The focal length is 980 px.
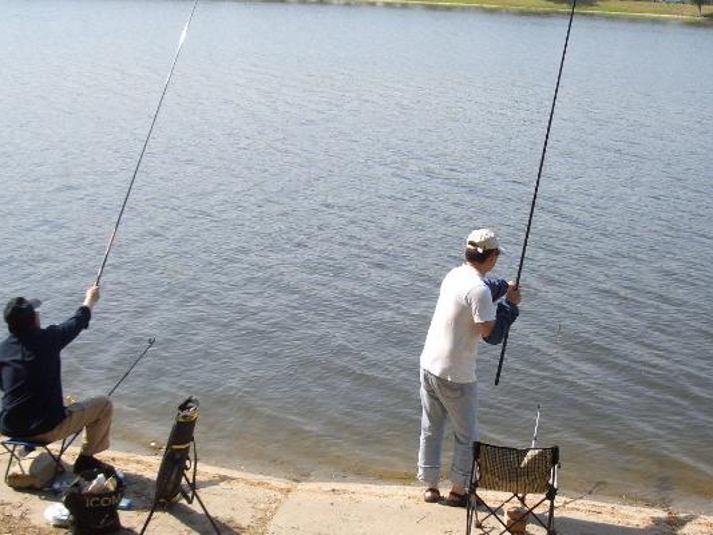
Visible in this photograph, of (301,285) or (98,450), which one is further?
(301,285)

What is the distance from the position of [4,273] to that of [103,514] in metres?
8.36

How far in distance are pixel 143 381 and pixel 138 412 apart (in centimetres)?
78

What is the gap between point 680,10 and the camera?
2934 inches

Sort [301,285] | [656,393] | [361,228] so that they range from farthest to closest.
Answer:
[361,228]
[301,285]
[656,393]

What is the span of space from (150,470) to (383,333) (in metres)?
4.92

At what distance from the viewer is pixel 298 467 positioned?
8.93 m

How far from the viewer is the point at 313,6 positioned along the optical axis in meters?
69.3

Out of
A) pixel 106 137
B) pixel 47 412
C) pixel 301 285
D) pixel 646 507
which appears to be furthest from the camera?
pixel 106 137

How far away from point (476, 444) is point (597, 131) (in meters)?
19.8

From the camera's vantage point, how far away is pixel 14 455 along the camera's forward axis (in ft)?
22.1

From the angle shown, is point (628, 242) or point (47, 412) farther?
point (628, 242)

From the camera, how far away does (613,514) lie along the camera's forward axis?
7.20 metres

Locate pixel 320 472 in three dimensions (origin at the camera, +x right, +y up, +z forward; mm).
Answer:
(-325, -1847, 8828)

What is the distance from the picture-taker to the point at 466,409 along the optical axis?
21.1 ft

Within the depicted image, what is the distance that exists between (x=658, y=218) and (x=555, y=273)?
378cm

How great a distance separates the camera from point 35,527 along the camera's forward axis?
20.4 feet

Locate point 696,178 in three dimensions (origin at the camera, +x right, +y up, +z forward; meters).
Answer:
(6.85, 1.79, 19.80)

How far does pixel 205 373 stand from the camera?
1083 cm

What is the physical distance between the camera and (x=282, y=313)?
12515 mm

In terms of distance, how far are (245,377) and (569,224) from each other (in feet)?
25.3

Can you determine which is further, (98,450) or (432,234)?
(432,234)

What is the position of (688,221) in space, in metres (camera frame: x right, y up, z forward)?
(5.72, 0.80, 16.91)
